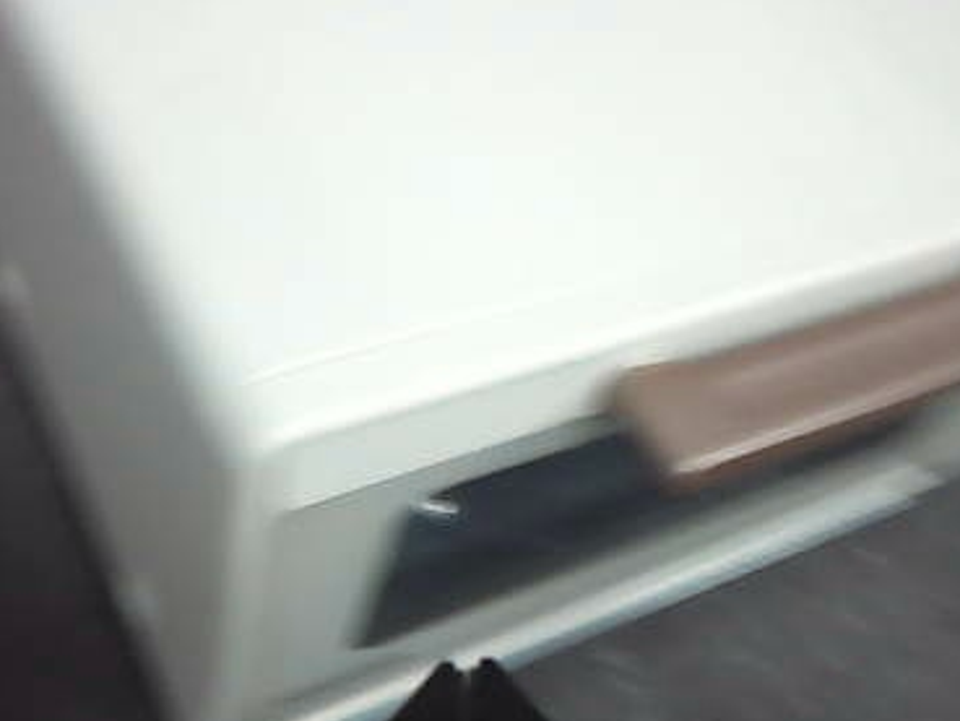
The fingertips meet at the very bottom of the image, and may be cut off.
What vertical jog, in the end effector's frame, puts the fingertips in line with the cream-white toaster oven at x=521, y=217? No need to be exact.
1 in up
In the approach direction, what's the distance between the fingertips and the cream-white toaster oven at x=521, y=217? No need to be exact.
5 in
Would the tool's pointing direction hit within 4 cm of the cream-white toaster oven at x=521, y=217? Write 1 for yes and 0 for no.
1
